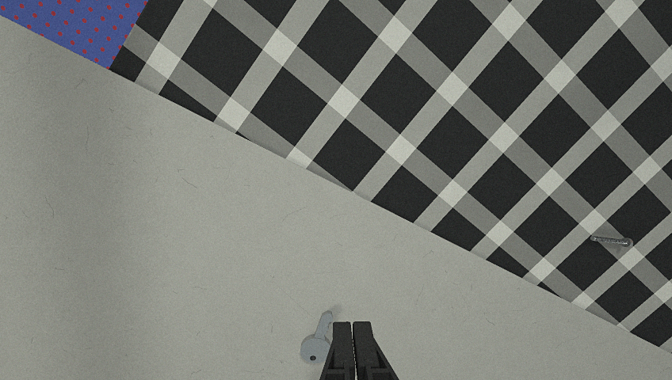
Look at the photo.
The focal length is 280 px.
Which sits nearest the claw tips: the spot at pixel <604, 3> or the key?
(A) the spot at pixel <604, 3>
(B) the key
B
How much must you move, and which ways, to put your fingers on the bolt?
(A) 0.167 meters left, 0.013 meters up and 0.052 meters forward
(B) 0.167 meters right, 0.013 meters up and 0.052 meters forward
B
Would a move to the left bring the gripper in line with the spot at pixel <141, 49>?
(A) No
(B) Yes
B
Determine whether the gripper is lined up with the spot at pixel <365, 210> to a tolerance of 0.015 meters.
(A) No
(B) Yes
A
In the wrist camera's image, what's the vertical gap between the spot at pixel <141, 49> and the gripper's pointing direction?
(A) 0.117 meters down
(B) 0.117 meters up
B
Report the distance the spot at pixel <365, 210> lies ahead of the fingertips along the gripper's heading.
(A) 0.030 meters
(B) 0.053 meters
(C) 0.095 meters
B
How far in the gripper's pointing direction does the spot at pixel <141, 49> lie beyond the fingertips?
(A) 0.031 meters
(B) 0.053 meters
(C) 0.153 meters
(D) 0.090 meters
B
